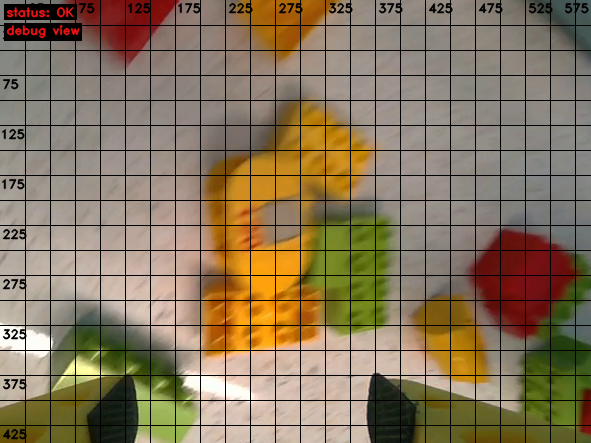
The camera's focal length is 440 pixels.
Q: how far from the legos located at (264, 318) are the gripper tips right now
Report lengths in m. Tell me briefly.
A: The separation between the fingertips and the legos located at (264, 318) measures 0.125 m.
